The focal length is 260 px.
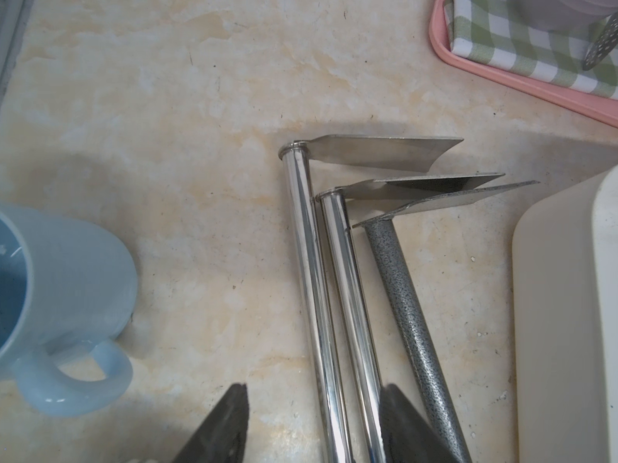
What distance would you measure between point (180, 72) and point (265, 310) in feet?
0.69

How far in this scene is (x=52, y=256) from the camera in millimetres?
134

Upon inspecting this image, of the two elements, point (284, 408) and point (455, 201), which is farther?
point (455, 201)

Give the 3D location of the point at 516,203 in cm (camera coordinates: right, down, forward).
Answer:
(20.2, -2.6, 25.8)

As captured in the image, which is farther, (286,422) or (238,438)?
(286,422)

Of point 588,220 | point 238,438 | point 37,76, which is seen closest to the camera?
point 238,438

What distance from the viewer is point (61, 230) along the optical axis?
0.15 metres

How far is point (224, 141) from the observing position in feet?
0.75

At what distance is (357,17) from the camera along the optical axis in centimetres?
26.8

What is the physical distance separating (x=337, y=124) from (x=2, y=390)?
32.7 centimetres

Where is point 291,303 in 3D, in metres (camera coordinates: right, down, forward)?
(-0.015, 0.057, 0.216)

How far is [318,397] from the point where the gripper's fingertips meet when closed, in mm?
114

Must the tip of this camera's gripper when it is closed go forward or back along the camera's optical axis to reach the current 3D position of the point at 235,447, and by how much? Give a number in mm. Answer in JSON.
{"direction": "back", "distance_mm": 17}

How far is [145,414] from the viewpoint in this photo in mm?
189

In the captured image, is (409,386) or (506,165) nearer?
(409,386)

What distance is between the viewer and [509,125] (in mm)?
271

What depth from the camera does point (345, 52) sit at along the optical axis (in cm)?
26.0

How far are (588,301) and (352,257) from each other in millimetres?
153

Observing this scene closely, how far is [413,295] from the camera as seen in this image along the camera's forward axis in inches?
7.45

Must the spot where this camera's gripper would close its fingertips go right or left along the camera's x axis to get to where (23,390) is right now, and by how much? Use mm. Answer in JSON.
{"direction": "left", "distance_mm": 137}

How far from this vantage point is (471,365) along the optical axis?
0.23m

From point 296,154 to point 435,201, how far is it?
0.12 meters

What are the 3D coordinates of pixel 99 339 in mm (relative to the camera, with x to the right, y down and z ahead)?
(-145, 70, 173)

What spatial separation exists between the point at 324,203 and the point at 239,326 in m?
0.12

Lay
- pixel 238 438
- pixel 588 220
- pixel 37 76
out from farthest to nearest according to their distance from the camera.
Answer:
pixel 37 76
pixel 588 220
pixel 238 438

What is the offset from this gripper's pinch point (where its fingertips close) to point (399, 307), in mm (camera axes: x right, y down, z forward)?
(67, -2, 94)

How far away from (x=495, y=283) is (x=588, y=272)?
71 mm
